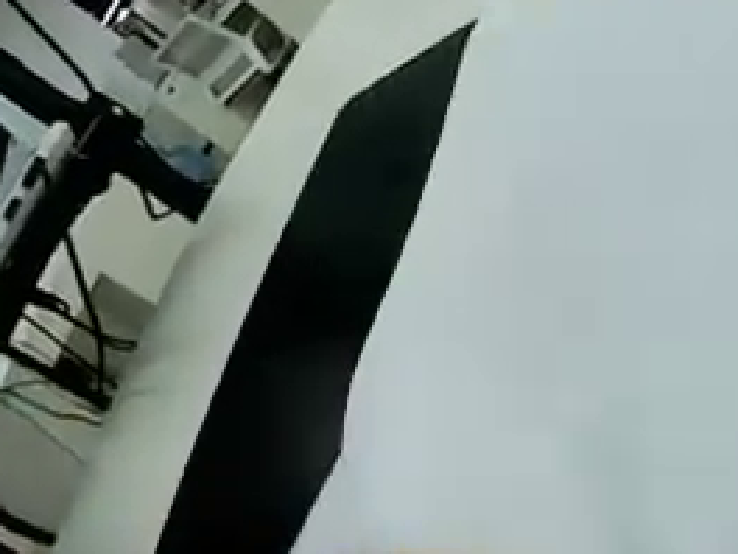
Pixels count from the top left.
Tell me the distance from the viewpoint to the spot at pixel (387, 482).
about 138mm
the spot at pixel (43, 415) further from lens than the spot at pixel (163, 96)
no
Hey, which is nearer the camera, the spot at pixel (647, 491) or the spot at pixel (529, 345)?
the spot at pixel (647, 491)
Tell me the distance from the camera to the spot at pixel (546, 250).
about 142mm
How far from the camera would you say the spot at pixel (255, 398) is?
about 220mm
How far is the spot at pixel (163, 96) away from the spot at pixel (546, 250)?
about 3571mm
